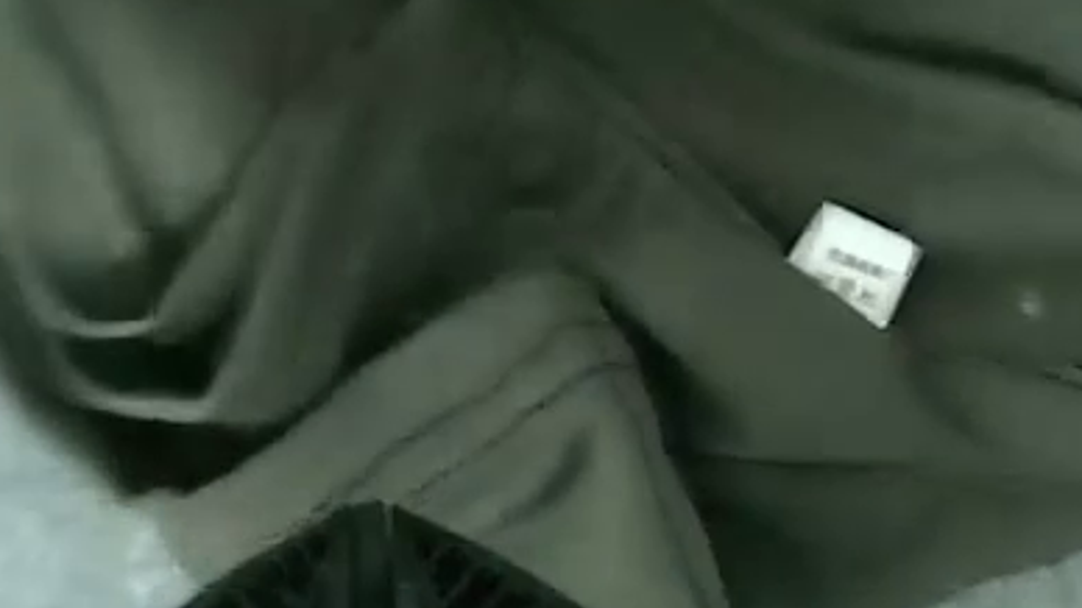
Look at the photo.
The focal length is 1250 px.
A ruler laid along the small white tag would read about 16 mm.
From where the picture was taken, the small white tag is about 175 mm away.
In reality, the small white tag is 11 mm wide.
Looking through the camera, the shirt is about 179 mm away.
